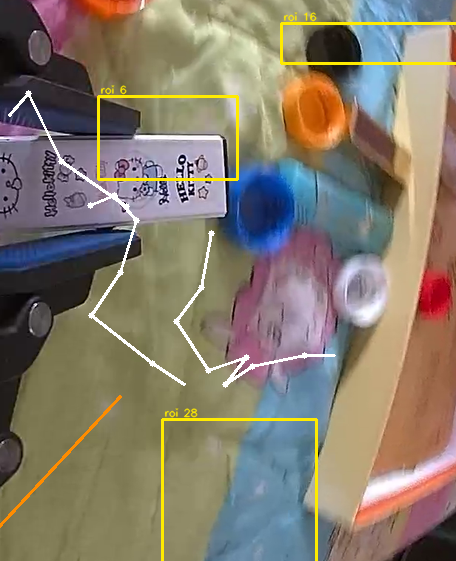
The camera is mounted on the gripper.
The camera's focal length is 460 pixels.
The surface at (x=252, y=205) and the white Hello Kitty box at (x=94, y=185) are 77 mm apart.
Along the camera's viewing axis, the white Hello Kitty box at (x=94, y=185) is 113 mm out.
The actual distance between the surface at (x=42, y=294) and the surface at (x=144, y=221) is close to 44 mm.
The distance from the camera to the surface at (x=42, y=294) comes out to 86 mm.
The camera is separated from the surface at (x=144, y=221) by 122 mm.
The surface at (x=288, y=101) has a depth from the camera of 181 mm.
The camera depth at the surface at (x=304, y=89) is 184 mm.
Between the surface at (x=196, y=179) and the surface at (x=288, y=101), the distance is 79 mm.
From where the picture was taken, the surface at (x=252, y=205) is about 176 mm away.
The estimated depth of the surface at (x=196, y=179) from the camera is 128 mm.
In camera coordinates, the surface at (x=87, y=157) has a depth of 111 mm.
